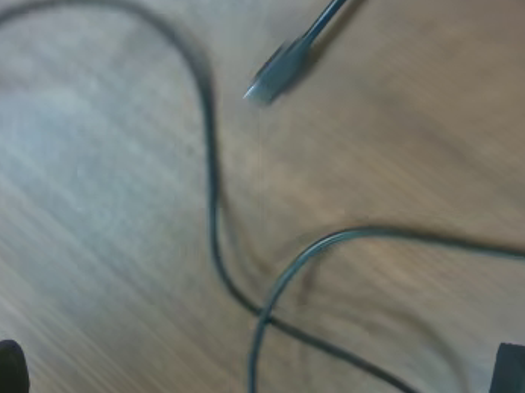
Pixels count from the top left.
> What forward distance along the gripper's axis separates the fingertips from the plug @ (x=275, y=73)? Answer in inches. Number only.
4.0
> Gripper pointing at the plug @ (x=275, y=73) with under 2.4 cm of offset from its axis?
nope
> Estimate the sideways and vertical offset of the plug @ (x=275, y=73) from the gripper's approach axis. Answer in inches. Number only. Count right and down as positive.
0.1, -1.4
